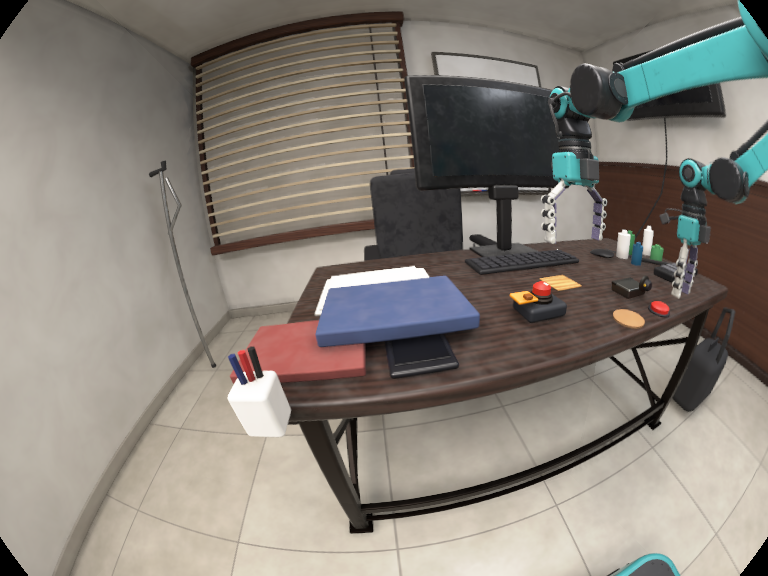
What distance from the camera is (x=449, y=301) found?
1.890 ft

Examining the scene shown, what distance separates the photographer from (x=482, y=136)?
34.80 inches

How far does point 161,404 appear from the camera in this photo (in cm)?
130.7

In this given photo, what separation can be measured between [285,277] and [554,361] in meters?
2.423

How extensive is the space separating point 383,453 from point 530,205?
2.522 m

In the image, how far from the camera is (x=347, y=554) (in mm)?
622

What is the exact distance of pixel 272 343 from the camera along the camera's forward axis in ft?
1.789

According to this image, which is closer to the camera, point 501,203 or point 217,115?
point 501,203

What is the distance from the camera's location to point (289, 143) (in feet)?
6.453

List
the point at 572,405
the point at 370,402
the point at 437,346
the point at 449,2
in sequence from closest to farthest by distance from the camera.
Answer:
the point at 370,402
the point at 437,346
the point at 572,405
the point at 449,2

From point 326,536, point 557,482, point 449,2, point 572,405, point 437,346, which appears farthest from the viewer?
point 449,2

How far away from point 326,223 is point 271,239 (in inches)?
19.40

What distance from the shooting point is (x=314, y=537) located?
0.683m

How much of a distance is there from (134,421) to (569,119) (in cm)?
221.7

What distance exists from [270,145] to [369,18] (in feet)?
4.698

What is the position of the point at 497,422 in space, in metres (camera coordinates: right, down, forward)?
(0.538, 0.637, 1.124)

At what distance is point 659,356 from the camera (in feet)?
3.827

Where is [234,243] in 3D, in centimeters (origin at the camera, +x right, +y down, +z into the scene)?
(-131.7, -39.2, 216.5)

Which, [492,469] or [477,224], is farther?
[477,224]

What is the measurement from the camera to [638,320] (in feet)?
1.481

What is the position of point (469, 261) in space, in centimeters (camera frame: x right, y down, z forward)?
(30.3, -9.4, 94.2)

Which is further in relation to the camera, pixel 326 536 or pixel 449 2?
pixel 449 2

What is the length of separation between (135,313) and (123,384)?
0.461 metres
